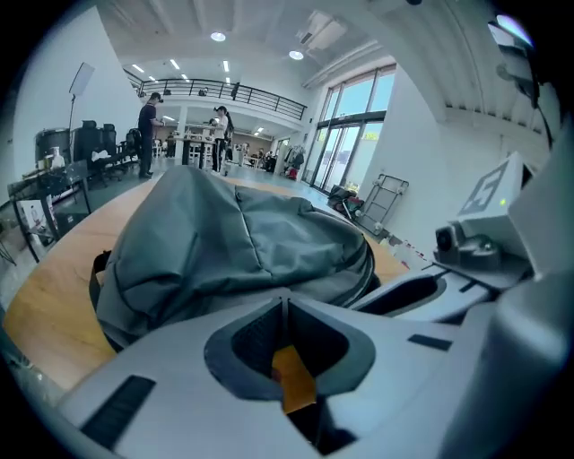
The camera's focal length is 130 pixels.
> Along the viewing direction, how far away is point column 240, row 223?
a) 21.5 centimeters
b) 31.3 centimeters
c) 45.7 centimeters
a) 21.5 centimeters
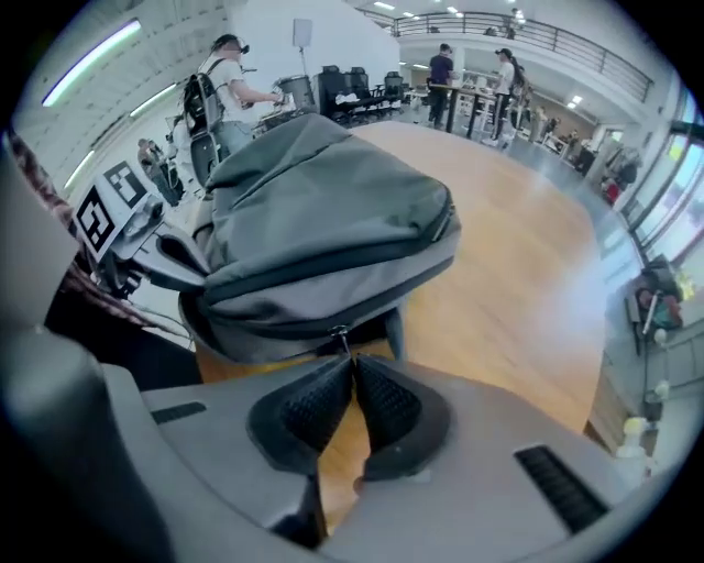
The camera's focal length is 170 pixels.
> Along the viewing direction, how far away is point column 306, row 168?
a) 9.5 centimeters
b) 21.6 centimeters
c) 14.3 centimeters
b) 21.6 centimeters
